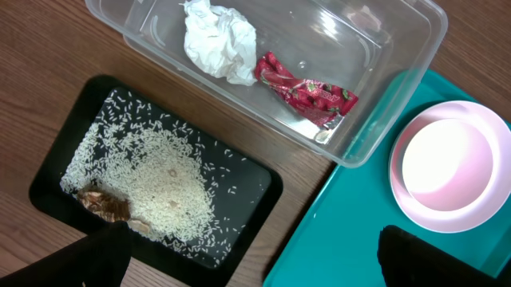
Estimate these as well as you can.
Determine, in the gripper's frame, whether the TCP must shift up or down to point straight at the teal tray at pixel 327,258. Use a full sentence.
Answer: To aim directly at the teal tray at pixel 327,258, the end effector must shift, in its own frame, down.
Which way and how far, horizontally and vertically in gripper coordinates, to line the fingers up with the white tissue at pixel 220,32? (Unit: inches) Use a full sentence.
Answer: To line the gripper up with the white tissue at pixel 220,32 in its own frame, it should move 1.7 in to the left and 2.2 in up.
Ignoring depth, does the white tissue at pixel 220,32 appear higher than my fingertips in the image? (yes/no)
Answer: Yes.
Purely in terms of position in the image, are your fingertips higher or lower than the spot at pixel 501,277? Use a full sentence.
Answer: The fingertips are higher in the image.
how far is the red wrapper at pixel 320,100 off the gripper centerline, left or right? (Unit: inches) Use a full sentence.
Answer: The lateral offset of the red wrapper at pixel 320,100 from the gripper fingertips is 3.0 in to the right.
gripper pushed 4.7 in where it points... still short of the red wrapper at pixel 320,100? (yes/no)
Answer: Yes.
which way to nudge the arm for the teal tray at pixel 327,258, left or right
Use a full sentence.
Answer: Relative to the gripper, the teal tray at pixel 327,258 is on the right.
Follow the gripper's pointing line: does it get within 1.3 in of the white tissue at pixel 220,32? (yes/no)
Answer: No.
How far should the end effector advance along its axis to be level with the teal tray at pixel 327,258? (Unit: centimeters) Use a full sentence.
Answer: For the fingertips to be even with the teal tray at pixel 327,258, the arm must advance 19.6 cm.
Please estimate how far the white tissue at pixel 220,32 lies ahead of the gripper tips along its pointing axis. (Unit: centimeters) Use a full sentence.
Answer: The forward offset of the white tissue at pixel 220,32 from the gripper's fingertips along the gripper's pointing direction is 26.1 cm.
